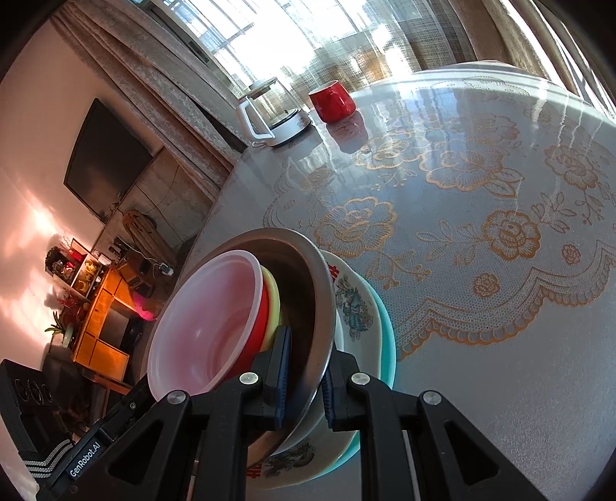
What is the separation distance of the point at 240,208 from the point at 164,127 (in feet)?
2.858

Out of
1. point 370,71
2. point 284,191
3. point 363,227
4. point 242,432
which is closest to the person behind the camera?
point 242,432

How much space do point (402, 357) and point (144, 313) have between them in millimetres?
2542

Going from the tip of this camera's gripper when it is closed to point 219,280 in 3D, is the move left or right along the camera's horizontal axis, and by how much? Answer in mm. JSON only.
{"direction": "left", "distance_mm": 63}

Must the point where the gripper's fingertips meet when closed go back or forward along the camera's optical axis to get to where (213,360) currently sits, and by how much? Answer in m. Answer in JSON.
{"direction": "forward", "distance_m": 0.038}

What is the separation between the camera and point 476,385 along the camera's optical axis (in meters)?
0.104

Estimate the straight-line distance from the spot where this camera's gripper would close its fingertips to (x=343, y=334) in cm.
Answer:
2.9

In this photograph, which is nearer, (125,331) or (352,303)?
(352,303)

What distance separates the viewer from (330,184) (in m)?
0.314

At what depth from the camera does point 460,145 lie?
22.2cm

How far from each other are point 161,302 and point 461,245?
1.861m

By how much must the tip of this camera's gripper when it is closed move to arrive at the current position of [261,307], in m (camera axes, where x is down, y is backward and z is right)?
(-0.017, 0.016, -0.021)

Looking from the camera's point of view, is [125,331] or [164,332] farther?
[125,331]

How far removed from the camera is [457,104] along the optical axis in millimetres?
278

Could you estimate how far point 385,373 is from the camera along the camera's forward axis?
115mm

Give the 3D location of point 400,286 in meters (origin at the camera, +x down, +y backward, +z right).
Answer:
(0.014, -0.175, 0.078)

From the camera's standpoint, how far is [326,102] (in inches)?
16.45

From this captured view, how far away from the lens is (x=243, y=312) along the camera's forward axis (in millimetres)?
165

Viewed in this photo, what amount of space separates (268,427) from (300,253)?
9.3cm

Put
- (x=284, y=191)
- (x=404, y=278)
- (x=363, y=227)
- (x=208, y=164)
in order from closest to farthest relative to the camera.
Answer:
(x=404, y=278) < (x=363, y=227) < (x=284, y=191) < (x=208, y=164)

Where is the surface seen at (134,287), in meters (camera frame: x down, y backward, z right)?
(0.182, -1.886, -1.647)

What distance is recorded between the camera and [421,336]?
0.474ft

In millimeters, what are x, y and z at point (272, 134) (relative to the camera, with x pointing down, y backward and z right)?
(-325, -505, -73)

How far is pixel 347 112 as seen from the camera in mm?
432

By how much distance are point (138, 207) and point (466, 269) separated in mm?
1864

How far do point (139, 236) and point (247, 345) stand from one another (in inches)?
74.67
